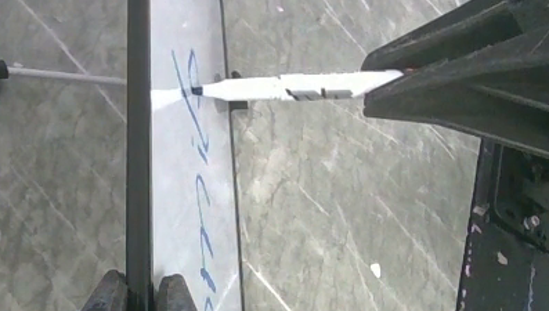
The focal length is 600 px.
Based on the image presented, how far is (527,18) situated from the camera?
0.729ft

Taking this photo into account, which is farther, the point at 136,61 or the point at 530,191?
the point at 530,191

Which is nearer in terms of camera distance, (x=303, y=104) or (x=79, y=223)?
(x=79, y=223)

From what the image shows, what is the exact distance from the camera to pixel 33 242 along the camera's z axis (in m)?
0.305

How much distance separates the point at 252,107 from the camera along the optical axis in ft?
1.423

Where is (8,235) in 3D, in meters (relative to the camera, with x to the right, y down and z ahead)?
(-0.142, 0.042, 0.300)

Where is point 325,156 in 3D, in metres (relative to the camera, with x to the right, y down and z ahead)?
(0.035, 0.002, 0.450)

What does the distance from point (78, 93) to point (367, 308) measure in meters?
0.237

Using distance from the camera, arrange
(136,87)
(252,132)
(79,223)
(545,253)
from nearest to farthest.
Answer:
(136,87) < (79,223) < (252,132) < (545,253)

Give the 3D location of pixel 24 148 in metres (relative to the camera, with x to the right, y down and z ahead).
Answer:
(-0.143, -0.005, 0.326)

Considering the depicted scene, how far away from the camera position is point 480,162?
1.779 feet

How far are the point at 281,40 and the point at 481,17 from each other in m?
0.270

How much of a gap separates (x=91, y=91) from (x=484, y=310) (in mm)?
326

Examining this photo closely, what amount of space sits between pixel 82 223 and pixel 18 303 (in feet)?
0.192

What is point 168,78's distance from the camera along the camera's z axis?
180 millimetres

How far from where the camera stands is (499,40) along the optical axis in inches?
8.99

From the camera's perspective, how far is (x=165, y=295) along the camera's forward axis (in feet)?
0.404

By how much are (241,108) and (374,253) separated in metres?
0.139

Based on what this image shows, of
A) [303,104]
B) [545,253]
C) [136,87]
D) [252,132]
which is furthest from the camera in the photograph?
[545,253]

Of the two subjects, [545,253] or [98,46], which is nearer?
[98,46]

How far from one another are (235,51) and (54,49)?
0.136m

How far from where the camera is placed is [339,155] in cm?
45.8

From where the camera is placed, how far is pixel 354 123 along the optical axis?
0.482 meters
